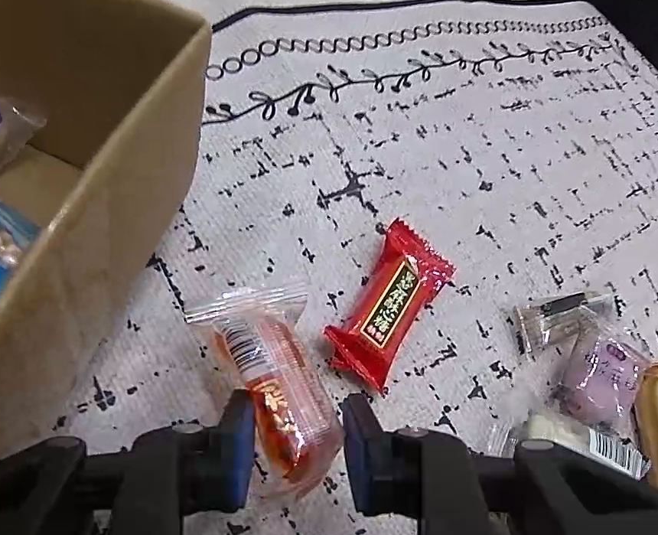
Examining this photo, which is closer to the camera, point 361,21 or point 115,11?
point 115,11

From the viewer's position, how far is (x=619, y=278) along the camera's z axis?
292 millimetres

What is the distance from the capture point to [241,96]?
268 mm

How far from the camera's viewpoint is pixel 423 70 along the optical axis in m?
0.320

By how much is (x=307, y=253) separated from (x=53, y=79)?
12.1cm

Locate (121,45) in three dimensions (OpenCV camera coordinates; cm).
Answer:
(-6.5, -7.1, 16.2)

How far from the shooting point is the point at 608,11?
1.541 feet

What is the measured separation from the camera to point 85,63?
0.559 ft

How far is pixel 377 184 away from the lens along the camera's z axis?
264mm

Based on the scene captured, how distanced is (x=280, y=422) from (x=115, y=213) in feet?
0.216

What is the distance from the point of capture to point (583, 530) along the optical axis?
0.066 meters

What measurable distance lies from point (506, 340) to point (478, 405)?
0.123 feet

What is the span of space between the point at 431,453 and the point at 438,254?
15.3 cm

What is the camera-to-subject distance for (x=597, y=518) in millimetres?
68

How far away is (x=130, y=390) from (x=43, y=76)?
0.117 meters

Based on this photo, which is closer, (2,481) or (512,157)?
(2,481)

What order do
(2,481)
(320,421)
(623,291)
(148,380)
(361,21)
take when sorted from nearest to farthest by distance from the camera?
(2,481), (320,421), (148,380), (623,291), (361,21)

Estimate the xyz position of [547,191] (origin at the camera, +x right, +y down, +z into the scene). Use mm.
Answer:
(124, -43, 304)

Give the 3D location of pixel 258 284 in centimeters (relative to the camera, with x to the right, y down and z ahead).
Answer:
(-2.7, 0.6, 21.8)

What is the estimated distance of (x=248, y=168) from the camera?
247 millimetres

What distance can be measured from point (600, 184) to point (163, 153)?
281 millimetres

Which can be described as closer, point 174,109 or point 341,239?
point 174,109

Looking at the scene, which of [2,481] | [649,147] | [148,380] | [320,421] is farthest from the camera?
[649,147]
